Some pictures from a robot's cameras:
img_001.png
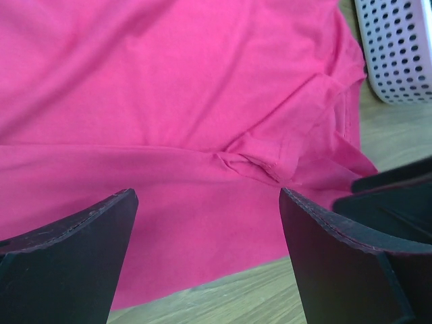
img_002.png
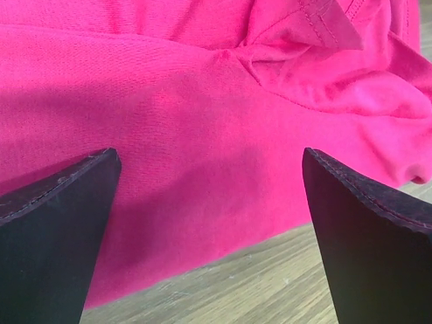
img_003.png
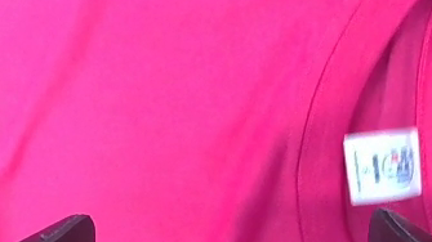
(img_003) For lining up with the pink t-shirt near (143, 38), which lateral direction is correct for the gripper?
left

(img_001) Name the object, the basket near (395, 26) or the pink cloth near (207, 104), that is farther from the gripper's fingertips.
the basket

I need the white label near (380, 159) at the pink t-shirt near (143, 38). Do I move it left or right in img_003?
left

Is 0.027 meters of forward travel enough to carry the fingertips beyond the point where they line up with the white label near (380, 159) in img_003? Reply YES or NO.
NO

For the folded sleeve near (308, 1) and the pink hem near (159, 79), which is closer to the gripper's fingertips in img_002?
the pink hem

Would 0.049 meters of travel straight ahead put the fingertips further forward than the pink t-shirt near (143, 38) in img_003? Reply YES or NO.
NO

